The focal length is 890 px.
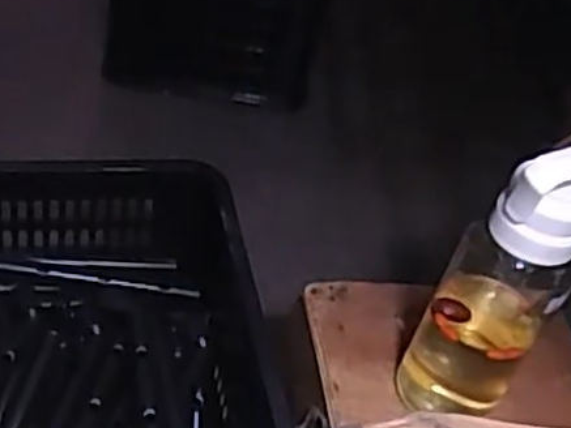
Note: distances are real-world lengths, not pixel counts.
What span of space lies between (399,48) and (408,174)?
0.938 feet

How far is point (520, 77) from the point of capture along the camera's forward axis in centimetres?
161.6

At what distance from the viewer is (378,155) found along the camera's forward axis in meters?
1.57

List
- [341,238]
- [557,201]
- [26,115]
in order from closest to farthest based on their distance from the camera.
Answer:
[557,201], [341,238], [26,115]

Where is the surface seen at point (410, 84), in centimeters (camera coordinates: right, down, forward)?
(22.1, -23.3, 167.3)

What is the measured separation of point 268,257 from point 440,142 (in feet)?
1.66

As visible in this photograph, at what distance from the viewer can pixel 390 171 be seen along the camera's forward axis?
1565mm

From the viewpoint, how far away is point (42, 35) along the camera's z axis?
1.52 meters

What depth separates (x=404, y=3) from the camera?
1.74 m

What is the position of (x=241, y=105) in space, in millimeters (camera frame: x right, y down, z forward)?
(-77, -183, 1521)

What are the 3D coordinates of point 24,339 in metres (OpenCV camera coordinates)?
(-0.247, 0.119, 0.814)

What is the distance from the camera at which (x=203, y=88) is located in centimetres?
150.2

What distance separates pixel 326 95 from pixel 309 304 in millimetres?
687

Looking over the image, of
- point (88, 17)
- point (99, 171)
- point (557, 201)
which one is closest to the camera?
point (557, 201)

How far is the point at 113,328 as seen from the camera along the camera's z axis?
2.783 ft

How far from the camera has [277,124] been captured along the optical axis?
5.057ft

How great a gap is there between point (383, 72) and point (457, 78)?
0.429 ft

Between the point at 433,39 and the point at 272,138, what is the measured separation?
1.216ft

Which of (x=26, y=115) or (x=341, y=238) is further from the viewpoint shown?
(x=26, y=115)

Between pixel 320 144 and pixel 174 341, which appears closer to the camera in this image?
pixel 174 341

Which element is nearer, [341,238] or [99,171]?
[99,171]

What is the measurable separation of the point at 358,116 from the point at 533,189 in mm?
930

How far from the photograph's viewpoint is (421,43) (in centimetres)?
171.0
